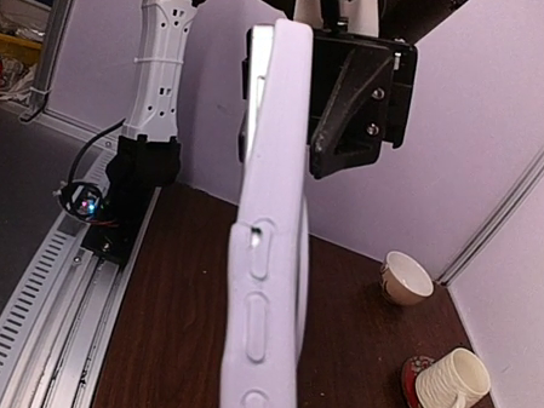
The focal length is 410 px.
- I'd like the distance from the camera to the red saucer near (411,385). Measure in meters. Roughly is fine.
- 0.59m.
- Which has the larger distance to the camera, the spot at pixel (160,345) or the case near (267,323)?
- The spot at pixel (160,345).
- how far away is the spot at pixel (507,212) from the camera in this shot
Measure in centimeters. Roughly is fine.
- 87cm.
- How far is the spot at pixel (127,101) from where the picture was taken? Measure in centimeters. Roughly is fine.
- 72cm.
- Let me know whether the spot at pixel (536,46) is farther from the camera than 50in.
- No.
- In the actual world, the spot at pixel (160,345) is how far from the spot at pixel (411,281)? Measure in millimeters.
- 524mm.
